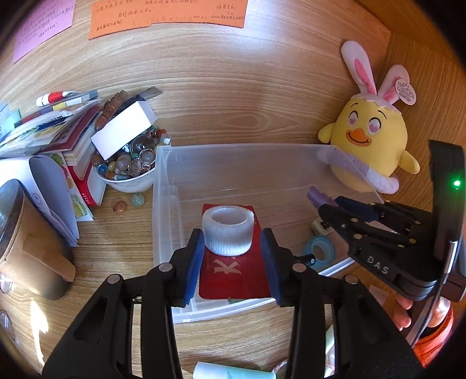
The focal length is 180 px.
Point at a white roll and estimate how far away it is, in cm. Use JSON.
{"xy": [227, 230], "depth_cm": 11.2}
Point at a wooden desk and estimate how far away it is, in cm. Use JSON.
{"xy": [233, 96], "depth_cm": 24.4}
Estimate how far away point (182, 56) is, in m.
0.181
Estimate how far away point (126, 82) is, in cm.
18.0
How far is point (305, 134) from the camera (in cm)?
32.9
